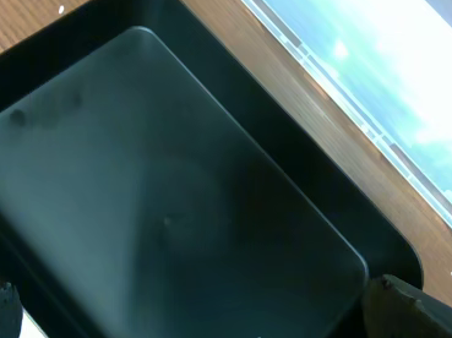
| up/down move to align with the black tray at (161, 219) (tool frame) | down 3.0 inches |
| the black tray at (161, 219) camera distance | 10.0 inches |
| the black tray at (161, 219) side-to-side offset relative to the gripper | left 0.7 inches |
